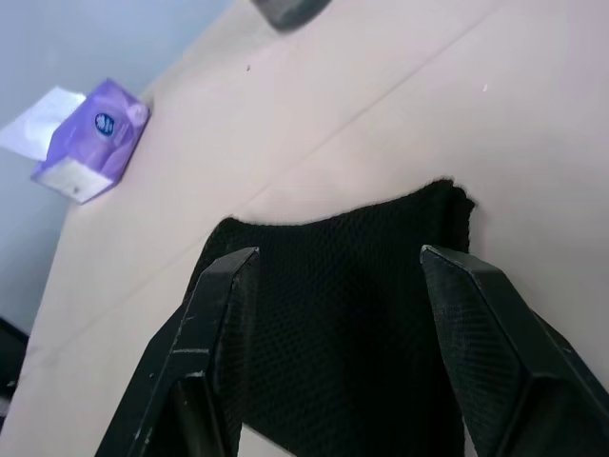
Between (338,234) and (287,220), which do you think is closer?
(338,234)

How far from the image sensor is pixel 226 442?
66mm

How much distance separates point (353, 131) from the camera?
0.226 metres

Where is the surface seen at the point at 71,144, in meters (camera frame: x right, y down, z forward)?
(-0.259, -0.094, 0.414)

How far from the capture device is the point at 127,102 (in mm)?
469

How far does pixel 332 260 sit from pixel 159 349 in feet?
0.351

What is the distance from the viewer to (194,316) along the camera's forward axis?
6.7 centimetres

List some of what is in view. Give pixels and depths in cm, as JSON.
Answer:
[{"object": "purple tissue pack", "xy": [94, 141], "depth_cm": 42.9}]

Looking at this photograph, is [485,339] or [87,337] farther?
[87,337]

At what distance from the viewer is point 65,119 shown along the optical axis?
0.463 metres

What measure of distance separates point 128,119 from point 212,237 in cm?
31.1

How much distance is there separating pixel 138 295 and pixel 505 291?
0.278 meters

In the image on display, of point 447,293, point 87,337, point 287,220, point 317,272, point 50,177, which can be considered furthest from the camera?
point 50,177

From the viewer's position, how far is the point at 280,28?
0.357 metres

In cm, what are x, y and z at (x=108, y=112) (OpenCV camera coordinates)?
(-23.6, -13.9, 44.7)

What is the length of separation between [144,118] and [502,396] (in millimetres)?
514

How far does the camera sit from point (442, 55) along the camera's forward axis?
0.213 meters

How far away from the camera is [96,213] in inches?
17.84
